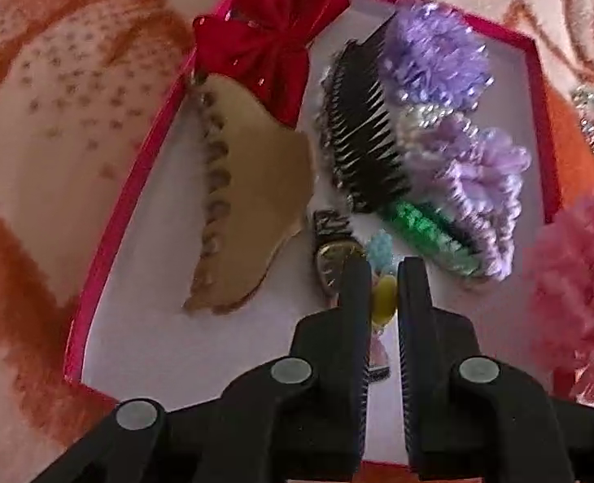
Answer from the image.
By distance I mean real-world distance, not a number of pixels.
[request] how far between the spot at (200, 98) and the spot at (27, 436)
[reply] 17.3cm
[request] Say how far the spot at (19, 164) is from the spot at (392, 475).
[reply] 22.8cm
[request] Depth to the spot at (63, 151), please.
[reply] 23.8cm
